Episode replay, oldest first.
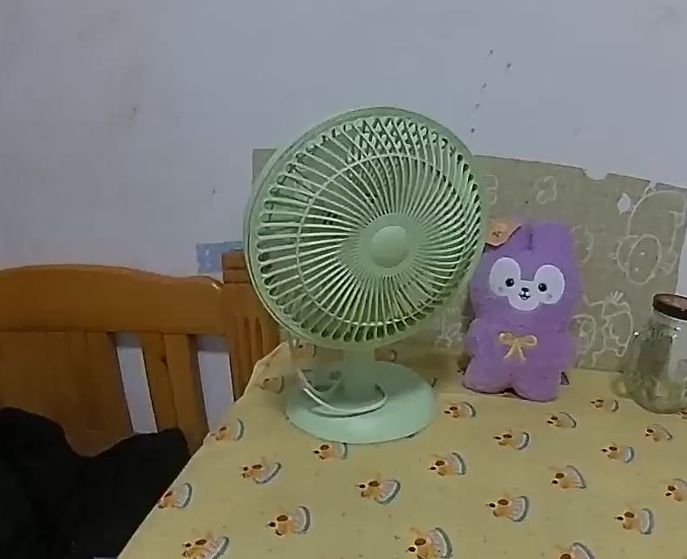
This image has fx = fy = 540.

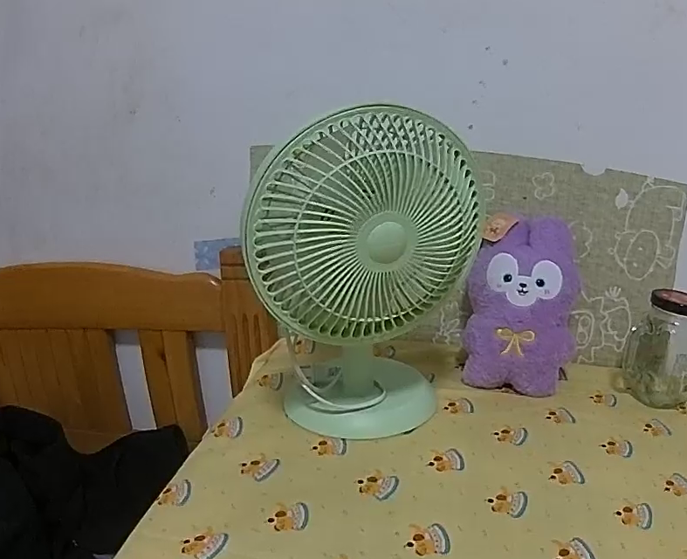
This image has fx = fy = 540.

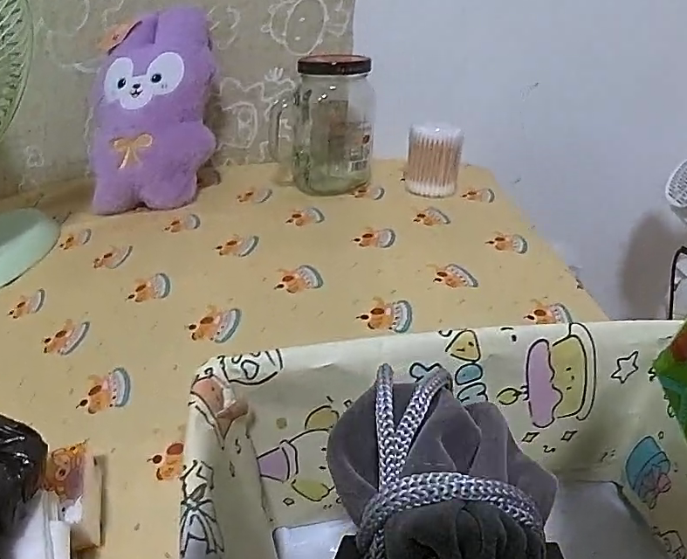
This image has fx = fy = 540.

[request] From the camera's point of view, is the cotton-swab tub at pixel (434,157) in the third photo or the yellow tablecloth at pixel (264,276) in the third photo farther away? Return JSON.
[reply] {"value": "cotton-swab tub"}
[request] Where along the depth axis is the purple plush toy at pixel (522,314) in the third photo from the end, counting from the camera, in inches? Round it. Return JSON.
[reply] {"value_in": 24}
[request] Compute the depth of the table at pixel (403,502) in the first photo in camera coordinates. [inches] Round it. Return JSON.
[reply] {"value_in": 17}
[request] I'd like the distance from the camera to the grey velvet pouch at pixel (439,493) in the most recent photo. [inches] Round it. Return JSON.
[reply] {"value_in": 4}
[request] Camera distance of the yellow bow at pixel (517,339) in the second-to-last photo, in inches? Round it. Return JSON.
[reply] {"value_in": 24}
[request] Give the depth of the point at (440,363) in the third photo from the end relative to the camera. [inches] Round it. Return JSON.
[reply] {"value_in": 28}
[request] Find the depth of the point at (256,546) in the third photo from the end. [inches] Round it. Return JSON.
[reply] {"value_in": 15}
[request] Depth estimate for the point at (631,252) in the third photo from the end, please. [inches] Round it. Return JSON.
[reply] {"value_in": 26}
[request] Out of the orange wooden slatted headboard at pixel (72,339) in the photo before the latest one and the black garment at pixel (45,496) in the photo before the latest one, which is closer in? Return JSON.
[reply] {"value": "black garment"}
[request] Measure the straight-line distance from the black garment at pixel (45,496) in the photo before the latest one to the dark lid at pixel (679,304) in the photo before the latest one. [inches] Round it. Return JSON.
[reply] {"value_in": 36}
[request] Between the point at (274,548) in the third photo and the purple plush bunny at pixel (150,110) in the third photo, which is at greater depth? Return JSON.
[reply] {"value": "purple plush bunny at pixel (150,110) in the third photo"}
